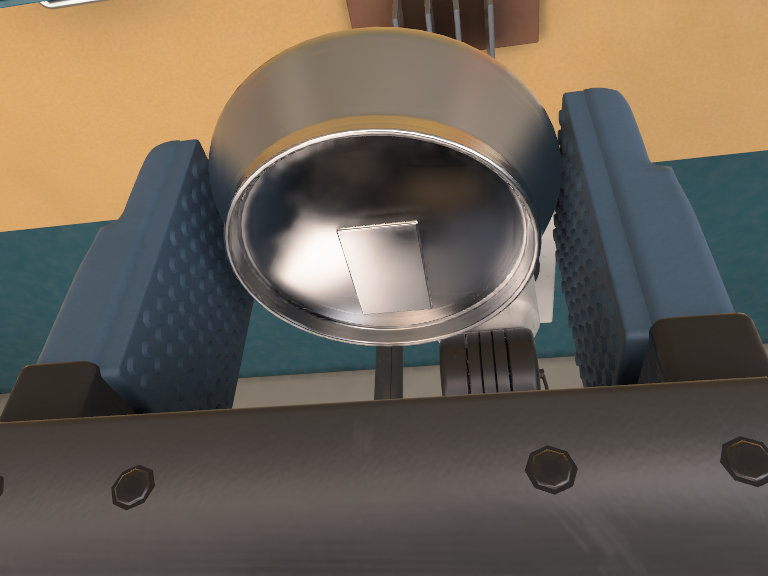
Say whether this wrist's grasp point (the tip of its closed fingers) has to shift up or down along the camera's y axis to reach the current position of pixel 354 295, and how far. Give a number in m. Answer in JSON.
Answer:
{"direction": "down", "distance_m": 0.021}

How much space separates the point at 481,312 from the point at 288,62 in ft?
0.192

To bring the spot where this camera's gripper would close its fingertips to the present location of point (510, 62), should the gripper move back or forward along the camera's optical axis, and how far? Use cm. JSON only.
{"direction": "forward", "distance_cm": 67.7}

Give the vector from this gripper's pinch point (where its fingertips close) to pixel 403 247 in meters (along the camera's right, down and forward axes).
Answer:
(0.002, 0.012, -0.018)

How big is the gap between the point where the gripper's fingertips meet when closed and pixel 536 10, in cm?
70.4

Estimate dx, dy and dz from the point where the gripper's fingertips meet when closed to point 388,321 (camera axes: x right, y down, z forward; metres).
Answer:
(0.000, 0.026, 0.001)

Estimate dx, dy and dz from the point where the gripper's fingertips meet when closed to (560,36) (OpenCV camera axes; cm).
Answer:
(21.3, -28.6, 64.8)

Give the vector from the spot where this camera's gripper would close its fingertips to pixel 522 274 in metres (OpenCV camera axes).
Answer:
(0.024, 0.017, -0.014)

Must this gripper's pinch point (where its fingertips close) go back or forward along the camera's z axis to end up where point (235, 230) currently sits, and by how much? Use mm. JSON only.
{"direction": "back", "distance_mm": 19}

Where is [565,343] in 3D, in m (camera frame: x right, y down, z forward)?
(0.726, 0.222, 2.562)

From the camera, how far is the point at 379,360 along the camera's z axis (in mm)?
1170

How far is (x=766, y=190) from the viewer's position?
1.918m

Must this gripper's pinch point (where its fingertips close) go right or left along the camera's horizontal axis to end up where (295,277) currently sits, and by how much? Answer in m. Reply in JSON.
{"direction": "left", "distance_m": 0.018}

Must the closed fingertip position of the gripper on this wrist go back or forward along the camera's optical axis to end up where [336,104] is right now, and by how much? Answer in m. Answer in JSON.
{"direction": "back", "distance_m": 0.035}

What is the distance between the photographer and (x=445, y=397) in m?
0.069

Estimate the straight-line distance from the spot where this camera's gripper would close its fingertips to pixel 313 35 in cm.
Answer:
72.3

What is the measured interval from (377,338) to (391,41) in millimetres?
60

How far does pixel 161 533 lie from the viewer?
0.210ft

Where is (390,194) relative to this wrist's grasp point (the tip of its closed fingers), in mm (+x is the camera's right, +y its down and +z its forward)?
(0, 4, -26)

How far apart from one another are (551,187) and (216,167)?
0.193 ft
